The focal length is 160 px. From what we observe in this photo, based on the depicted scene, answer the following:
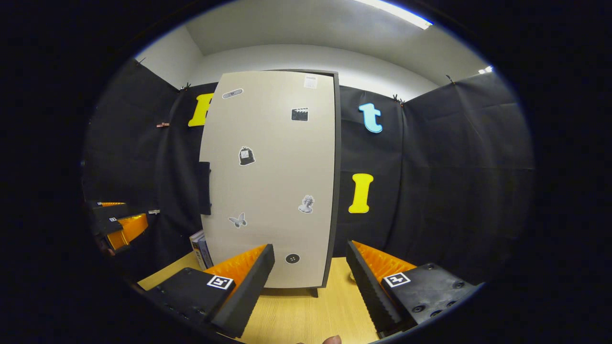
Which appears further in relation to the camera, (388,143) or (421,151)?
(388,143)

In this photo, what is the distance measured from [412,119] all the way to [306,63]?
1.035m

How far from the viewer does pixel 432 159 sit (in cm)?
69.0

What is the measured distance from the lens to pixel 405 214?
865mm

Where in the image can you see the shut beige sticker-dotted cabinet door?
(272, 181)

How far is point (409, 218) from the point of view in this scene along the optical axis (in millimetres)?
814

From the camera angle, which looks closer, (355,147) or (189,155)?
(189,155)

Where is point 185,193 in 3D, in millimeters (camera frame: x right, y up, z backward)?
(-722, -121, -695)

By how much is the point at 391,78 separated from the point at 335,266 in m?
1.876

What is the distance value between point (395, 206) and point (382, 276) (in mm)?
1097

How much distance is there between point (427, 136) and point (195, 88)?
5.302 feet

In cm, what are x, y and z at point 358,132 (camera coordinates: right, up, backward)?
(34.7, 32.8, -94.8)

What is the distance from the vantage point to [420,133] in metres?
0.791

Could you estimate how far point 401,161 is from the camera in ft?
3.203

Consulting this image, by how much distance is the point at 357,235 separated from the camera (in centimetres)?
97.2

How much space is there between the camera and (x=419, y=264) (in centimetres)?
59.6

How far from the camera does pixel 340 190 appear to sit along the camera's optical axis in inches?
37.56
